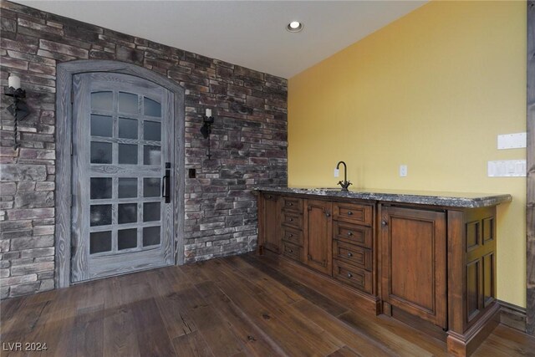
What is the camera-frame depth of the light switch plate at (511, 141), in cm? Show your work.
Opposite edges: (497, 141), (526, 140)
True size parallel to the image plane ≈ 21.4 cm
Size in the image = √((526 - 497)² + (141 - 140)²) = 29 px
Focal length ≈ 250 px
Depth = focal length × true size / size in the image = 250 × 21.4 / 29 = 184.5 cm
